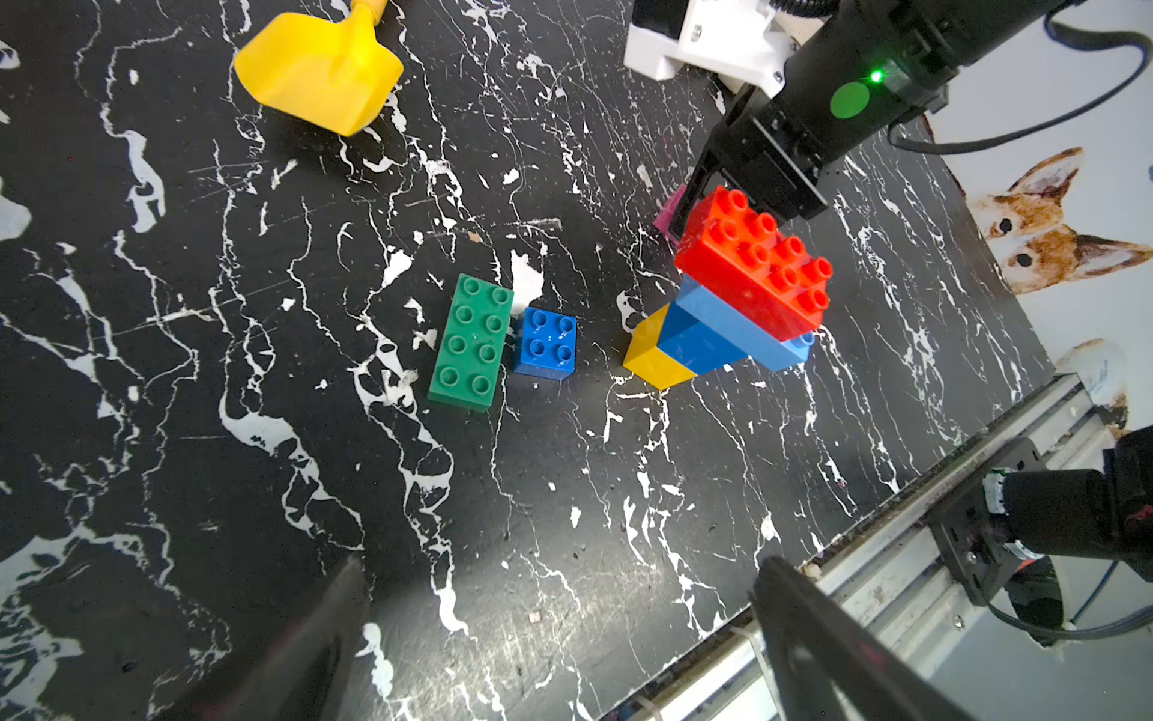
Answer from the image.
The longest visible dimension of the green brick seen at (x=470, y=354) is 6.4cm.
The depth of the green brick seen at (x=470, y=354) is 20.7cm.
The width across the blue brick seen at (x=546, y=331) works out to 3.3cm.
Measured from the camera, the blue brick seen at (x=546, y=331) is 22.7cm away.
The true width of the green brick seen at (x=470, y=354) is 3.1cm.
